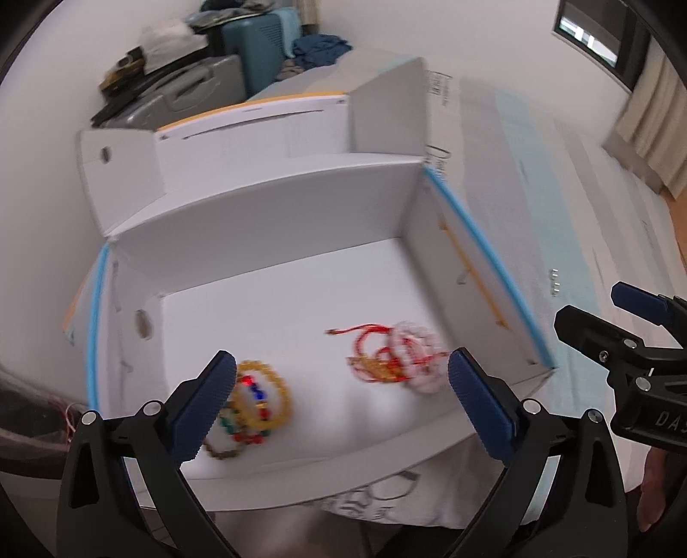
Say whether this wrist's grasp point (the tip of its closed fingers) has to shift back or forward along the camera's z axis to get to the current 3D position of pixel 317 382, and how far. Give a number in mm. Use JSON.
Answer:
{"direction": "forward", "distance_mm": 116}

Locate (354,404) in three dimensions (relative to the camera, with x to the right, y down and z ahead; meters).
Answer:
(0.013, 0.118, 0.236)

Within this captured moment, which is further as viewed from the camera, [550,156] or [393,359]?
[550,156]

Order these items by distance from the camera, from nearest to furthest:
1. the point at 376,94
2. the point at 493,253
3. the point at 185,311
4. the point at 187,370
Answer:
the point at 493,253 → the point at 187,370 → the point at 185,311 → the point at 376,94

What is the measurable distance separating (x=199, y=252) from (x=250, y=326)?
97 millimetres

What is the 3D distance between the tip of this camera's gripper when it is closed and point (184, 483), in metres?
0.098

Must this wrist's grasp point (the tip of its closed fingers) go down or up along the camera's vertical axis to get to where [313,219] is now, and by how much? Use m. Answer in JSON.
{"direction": "up", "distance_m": 0.101}

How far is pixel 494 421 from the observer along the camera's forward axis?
0.217ft

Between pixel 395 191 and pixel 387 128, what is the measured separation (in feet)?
0.362

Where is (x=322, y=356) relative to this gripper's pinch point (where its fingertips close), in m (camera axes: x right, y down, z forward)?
(-0.019, 0.040, 0.129)

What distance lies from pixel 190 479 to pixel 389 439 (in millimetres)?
211

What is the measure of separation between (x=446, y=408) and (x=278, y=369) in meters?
0.178

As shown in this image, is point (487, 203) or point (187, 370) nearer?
point (187, 370)

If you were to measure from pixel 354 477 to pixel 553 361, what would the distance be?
6.40 inches

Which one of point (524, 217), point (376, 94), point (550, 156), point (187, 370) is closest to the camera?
point (187, 370)

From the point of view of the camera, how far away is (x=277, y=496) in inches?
4.58

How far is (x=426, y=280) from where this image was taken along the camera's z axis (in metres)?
0.310

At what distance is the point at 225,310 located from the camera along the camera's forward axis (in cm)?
27.9

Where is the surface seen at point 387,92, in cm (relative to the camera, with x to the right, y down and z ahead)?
(6.0, -24.3, 27.1)

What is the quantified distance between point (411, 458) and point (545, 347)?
12.6 cm

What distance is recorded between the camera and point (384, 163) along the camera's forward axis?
0.778 ft

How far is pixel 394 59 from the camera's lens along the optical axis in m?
0.749

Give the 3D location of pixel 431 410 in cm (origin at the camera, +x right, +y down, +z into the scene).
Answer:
(9.2, 12.9, 23.5)

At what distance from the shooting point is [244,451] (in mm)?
206

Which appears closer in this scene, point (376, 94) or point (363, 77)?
point (376, 94)

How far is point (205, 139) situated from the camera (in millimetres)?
348

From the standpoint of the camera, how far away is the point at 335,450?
213mm
